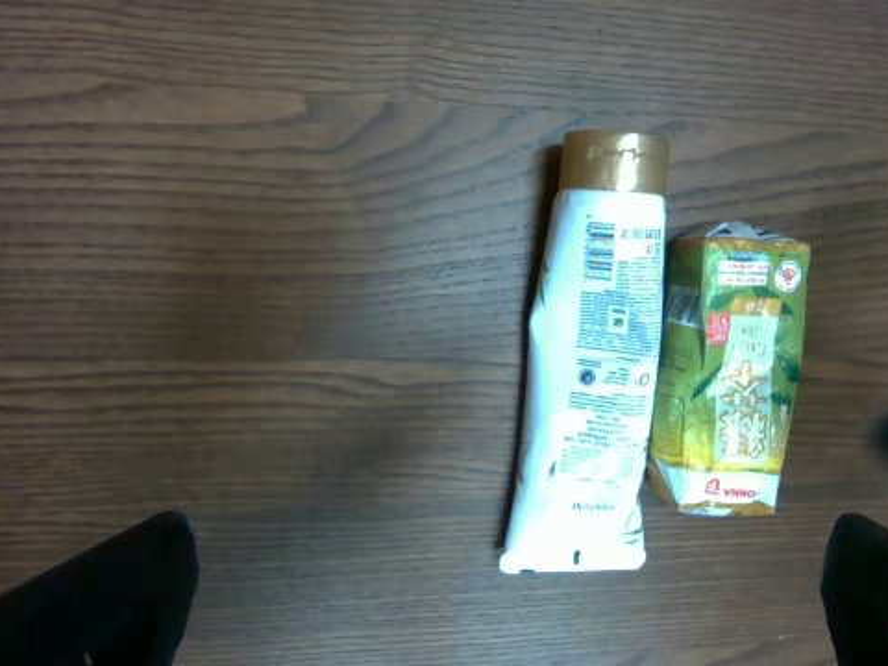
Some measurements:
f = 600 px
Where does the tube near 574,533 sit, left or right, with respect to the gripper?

right

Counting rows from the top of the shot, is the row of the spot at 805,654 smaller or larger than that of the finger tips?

larger

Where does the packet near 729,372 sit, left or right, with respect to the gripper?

right

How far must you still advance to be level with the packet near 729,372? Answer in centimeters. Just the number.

15.5

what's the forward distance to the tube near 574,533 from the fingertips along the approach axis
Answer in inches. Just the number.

5.7

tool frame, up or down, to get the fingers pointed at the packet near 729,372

down

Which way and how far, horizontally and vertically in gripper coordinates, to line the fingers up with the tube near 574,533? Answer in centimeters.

3.6 right, then 13.9 down

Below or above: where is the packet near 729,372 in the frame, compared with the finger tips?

above

